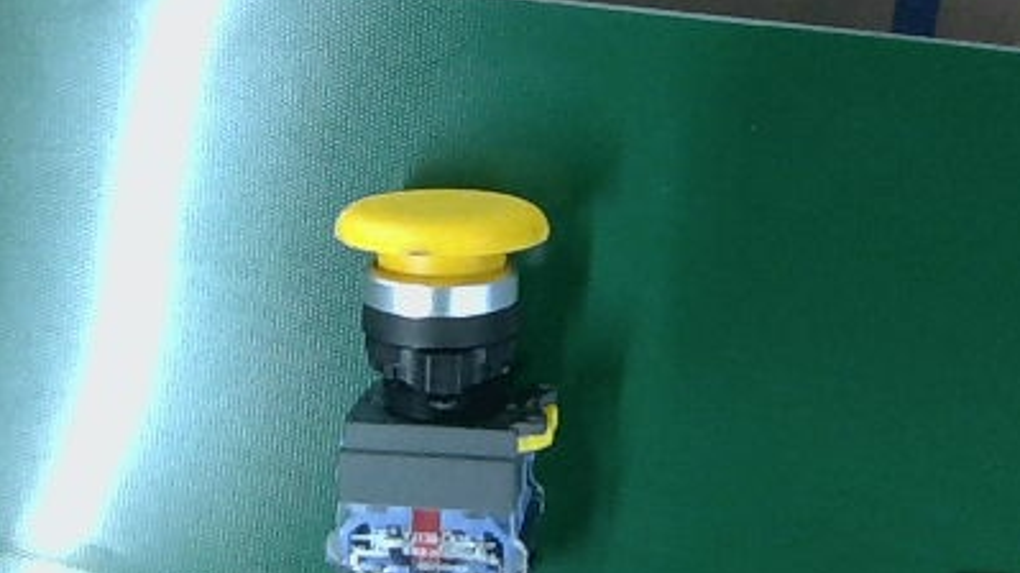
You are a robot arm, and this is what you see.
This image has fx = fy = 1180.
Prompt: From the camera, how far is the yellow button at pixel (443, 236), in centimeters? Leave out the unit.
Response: 21.0

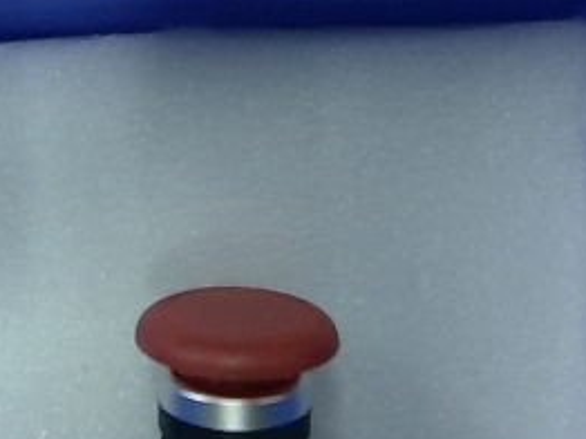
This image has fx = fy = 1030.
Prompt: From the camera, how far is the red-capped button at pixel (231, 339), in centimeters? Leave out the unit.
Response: 19.5

